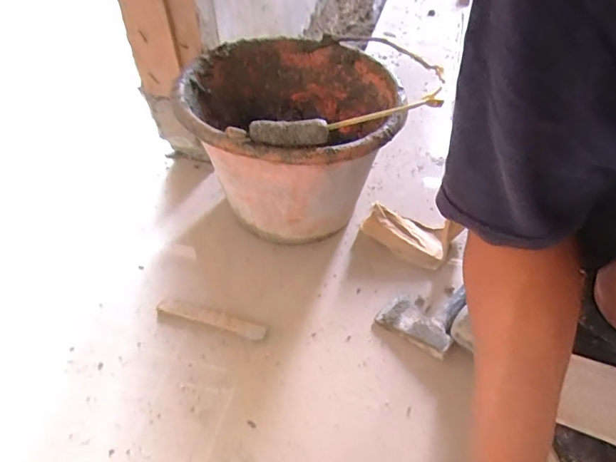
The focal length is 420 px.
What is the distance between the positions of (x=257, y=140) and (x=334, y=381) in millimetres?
274

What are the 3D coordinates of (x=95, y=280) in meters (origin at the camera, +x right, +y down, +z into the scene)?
(-0.272, 0.064, 0.567)

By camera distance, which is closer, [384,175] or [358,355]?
[358,355]

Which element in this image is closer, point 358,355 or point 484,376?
point 484,376

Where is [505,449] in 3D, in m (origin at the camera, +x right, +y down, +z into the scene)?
(0.124, 0.138, 0.256)

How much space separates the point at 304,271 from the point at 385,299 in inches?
4.63

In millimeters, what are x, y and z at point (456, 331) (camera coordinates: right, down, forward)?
(168, 114, 462)

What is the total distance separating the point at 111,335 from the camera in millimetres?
514

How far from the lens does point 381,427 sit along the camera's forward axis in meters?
0.43

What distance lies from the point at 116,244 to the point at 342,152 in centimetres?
36.2

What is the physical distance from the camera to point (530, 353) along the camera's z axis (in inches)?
10.84

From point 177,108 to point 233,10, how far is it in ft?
0.97

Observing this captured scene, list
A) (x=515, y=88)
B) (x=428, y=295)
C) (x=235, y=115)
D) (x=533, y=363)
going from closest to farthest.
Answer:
1. (x=515, y=88)
2. (x=533, y=363)
3. (x=428, y=295)
4. (x=235, y=115)

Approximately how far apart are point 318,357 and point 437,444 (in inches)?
6.09

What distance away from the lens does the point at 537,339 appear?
0.914 feet

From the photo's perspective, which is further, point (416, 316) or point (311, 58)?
point (311, 58)

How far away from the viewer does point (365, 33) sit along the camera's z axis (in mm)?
1119

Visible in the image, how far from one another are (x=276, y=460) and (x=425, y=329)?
213 mm

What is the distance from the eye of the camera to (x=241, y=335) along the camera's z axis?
0.50m

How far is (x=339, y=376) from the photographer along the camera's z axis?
47.2 centimetres

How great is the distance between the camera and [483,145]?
0.25 metres

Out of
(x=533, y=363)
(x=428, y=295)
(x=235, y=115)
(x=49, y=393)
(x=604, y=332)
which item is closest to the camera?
(x=533, y=363)

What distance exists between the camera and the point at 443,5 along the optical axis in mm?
1217
